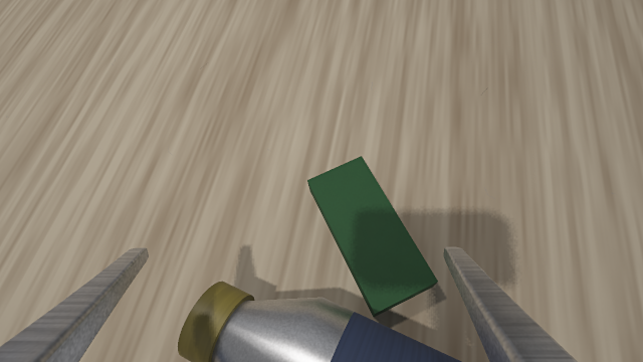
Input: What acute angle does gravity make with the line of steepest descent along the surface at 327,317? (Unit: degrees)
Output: 43
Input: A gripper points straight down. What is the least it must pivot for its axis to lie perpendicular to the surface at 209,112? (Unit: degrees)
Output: 0
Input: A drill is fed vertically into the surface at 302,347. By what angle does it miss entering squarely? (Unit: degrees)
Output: 15
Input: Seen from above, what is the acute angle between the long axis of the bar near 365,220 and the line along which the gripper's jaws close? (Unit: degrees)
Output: 65
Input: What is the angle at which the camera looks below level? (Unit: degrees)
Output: 62
